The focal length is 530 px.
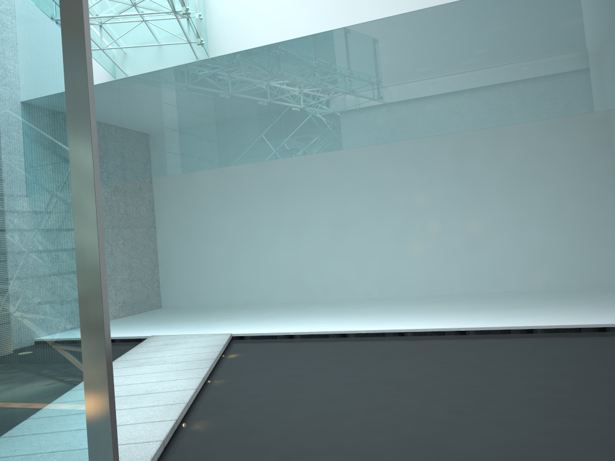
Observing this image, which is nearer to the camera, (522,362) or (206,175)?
(522,362)

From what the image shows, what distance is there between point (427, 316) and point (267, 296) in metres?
2.94

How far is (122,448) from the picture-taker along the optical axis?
224 cm

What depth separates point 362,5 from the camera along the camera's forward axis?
4.63m

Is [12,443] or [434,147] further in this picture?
[434,147]

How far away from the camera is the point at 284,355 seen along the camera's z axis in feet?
13.5

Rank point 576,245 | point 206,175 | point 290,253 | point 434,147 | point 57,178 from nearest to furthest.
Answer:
point 57,178 < point 576,245 < point 434,147 < point 290,253 < point 206,175

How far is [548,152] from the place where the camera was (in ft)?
20.3

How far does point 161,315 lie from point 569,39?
5.58 m

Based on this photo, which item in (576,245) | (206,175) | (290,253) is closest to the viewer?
(576,245)

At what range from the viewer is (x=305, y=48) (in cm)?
480

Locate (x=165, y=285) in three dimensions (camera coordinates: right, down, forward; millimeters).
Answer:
(-2128, 1100, 7976)

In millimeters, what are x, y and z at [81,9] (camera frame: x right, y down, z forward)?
(-750, -671, 1766)

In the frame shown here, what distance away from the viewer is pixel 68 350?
5.79 ft

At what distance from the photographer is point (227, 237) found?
300 inches

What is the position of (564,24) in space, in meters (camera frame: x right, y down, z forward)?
(1.97, -1.43, 4.07)

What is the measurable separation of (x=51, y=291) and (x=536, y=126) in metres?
5.83

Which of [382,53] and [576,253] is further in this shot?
[576,253]

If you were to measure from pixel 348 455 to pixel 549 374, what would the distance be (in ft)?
4.79

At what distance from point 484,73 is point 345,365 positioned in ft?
8.30

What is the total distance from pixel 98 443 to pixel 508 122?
366cm

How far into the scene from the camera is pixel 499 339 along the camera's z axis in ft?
13.1

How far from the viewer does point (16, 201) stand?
6.09 ft
